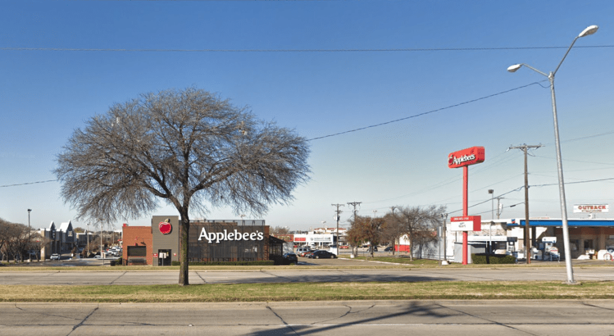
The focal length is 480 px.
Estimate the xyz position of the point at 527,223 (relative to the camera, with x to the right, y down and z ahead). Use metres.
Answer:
(21.64, 5.47, 47.38)

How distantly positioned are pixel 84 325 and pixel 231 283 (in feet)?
38.2

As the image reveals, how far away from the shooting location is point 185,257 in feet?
65.5

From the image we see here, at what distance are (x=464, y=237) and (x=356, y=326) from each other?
40.7 m

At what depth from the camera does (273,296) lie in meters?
16.6

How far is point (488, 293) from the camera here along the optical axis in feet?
57.4

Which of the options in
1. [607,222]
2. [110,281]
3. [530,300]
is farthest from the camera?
[607,222]

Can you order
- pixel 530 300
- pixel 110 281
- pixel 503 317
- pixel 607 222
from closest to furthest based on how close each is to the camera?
pixel 503 317 < pixel 530 300 < pixel 110 281 < pixel 607 222

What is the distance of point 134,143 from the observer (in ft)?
58.4

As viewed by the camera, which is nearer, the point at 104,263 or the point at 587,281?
the point at 587,281

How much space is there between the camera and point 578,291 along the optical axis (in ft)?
60.0

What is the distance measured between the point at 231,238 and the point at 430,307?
126 ft

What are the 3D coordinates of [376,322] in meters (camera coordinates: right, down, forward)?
(1.84, 4.07, 12.70)

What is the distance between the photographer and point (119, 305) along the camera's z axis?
15.5 m

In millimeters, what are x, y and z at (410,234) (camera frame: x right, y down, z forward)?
(13128, 8449, 61188)

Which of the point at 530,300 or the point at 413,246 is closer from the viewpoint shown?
the point at 530,300

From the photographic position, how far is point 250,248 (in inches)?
2036

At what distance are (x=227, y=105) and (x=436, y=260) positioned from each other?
47.2 m

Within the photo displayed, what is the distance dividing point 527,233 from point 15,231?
71.4 metres

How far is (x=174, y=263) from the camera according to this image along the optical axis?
165 feet

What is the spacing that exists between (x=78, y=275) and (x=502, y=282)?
25428 mm

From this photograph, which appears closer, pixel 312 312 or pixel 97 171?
pixel 312 312

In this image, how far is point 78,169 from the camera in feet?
60.3
